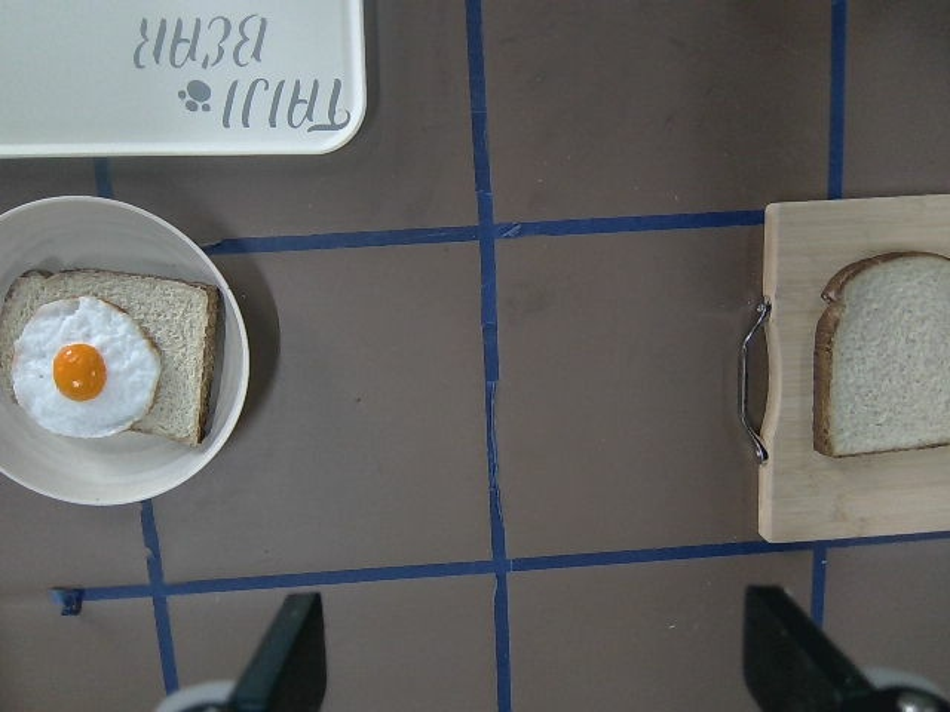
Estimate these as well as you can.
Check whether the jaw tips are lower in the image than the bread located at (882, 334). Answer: Yes.
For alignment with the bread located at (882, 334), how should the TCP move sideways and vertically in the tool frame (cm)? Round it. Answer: 26 cm right; 4 cm up.
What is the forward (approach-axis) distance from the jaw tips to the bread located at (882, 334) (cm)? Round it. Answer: 30 cm.
